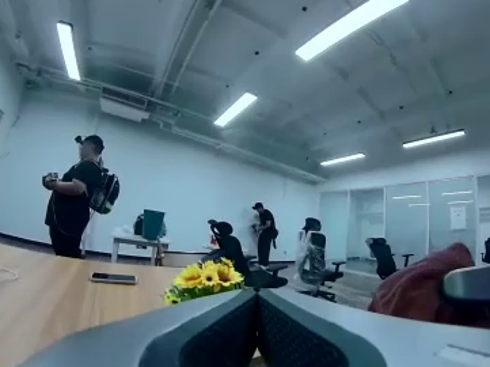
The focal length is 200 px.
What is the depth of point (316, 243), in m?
2.63
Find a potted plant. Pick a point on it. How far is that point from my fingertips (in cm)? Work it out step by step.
Where the fingertips would meet: pixel (268, 282), depth ≈ 11.0 cm
Potted plant: pixel (205, 276), depth ≈ 41.7 cm
Ahead = object depth − fingertip depth = 41.7 − 11.0 = 30.7 cm
Right of the fingertips ≈ -11.5 cm
Down from the fingertips ≈ 13.7 cm
Straight-line distance = √(ahead² + right² + down²) = √(30.7² + (-11.5)² + 13.7²) = 35.5 cm
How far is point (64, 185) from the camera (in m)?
1.34
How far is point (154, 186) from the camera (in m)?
4.07
